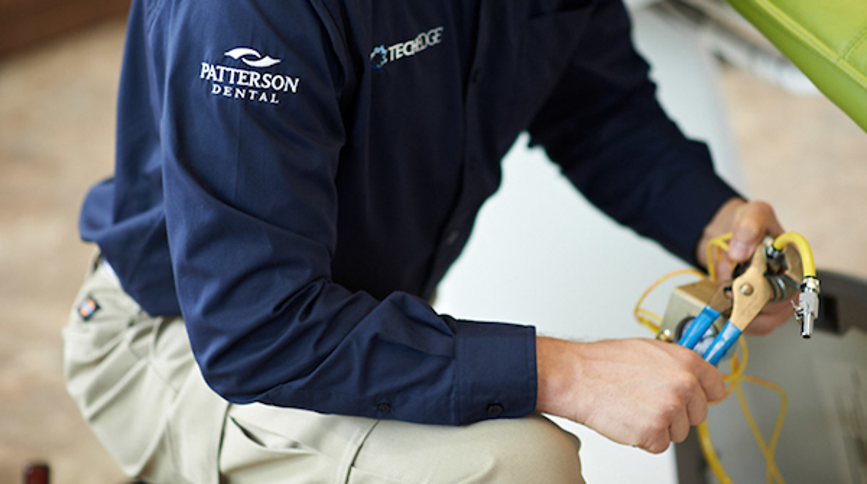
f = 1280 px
Q1. For a 0.21 feet opening, is the blue handled pliers narrow enough? Return a boolean.
A1. true

Q2. Please check if the jacket cuff at (494, 370)'s width goes beyond 0.55 feet. Return a boolean.
A2. false

Q3. What's the distance between the embroidered patterson dental logo at (249, 78) and the silver metal fitting at (808, 305)?
A3. I'd say 1.9 feet.

Q4. How long is the silver metal fitting at (808, 305) physically?
A4. Around 0.2 feet, longest side.

Q5. Which is bigger in real life, the embroidered patterson dental logo at (249, 78) or the bird swoosh logo at (255, 55)?
A5. The embroidered patterson dental logo is larger.

